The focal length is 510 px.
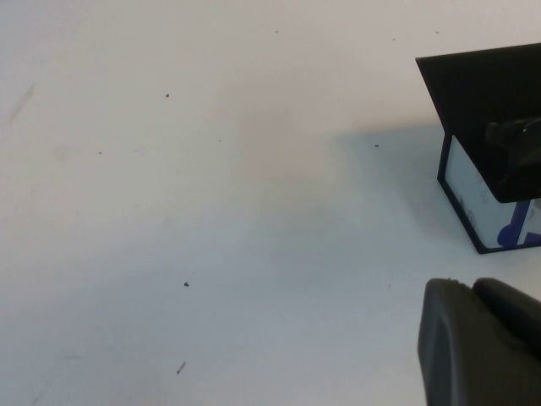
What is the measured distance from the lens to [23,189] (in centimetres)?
35.4

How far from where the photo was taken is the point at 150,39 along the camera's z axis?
48.0 cm

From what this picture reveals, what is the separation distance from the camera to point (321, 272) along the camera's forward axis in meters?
0.290

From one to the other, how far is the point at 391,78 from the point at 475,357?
368 mm

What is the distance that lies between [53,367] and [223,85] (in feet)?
0.828

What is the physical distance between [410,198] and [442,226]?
0.092 feet

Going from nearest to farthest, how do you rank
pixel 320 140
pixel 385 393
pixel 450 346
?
pixel 450 346 → pixel 385 393 → pixel 320 140

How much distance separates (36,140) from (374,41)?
29.2 centimetres

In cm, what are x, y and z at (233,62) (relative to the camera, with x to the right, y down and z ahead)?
(-2.9, -12.8, 44.4)

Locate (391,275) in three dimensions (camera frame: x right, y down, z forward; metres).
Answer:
(0.069, 0.036, 0.285)

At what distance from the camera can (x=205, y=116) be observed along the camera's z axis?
15.52 inches

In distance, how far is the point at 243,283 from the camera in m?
0.289

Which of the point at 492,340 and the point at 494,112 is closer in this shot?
the point at 492,340

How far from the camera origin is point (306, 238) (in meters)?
0.308

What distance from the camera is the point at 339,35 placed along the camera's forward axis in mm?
463

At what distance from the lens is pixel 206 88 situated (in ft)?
1.377

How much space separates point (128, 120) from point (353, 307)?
0.232 meters

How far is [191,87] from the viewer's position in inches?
16.60

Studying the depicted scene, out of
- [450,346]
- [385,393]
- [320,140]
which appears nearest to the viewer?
[450,346]

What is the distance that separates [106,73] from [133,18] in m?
0.097

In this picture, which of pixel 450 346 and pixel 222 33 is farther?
pixel 222 33

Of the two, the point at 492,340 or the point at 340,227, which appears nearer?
the point at 492,340

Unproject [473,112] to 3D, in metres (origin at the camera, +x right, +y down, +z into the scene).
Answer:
(0.114, -0.054, 0.284)
